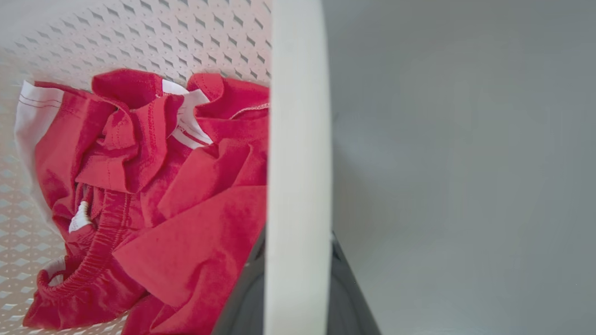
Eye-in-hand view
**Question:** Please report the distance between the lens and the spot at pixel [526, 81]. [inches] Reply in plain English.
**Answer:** From the viewpoint of this photo, the spot at pixel [526, 81] is 7.5 in away.

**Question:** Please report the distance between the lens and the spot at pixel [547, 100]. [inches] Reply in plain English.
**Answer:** From the viewpoint of this photo, the spot at pixel [547, 100] is 7.2 in away.

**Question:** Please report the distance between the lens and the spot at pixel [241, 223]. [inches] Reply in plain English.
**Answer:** From the viewpoint of this photo, the spot at pixel [241, 223] is 6.3 in away.

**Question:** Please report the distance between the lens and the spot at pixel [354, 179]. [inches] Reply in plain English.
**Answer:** From the viewpoint of this photo, the spot at pixel [354, 179] is 8.7 in away.

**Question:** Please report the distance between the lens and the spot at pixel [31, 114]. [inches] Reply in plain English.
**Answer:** From the viewpoint of this photo, the spot at pixel [31, 114] is 9.2 in away.

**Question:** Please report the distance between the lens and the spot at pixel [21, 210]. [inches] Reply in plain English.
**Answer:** From the viewpoint of this photo, the spot at pixel [21, 210] is 9.4 in away.

